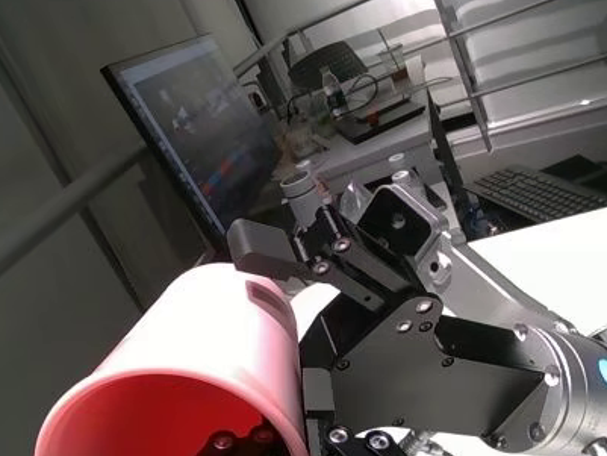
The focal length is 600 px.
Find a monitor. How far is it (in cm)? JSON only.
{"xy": [194, 114], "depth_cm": 118.6}
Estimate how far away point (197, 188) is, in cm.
104.4
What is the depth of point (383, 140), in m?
1.534
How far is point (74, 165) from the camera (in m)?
1.443
